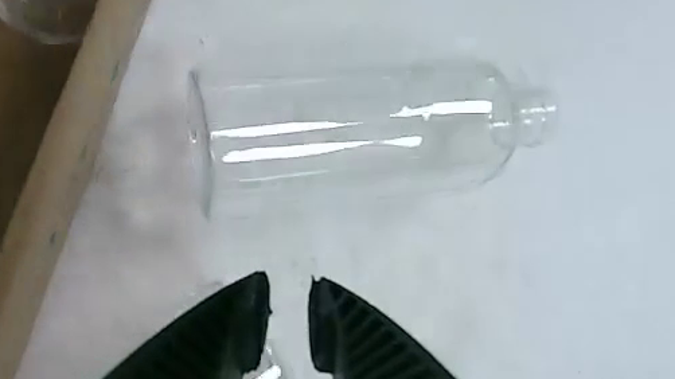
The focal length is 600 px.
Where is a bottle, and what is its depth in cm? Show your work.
Position in the image: (305, 140)
Edge pixels: (369, 71), (375, 197)
Span in pixels = sqrt((375 - 369)^2 + (197 - 71)^2) = 126 px
Physical span ≈ 4.9 cm
Depth = focal length * physical span / span in pixels = 600 * 4.9 / 126 = 23.3 cm
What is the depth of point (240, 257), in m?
0.203
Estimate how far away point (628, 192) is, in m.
0.266
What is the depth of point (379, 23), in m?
0.239
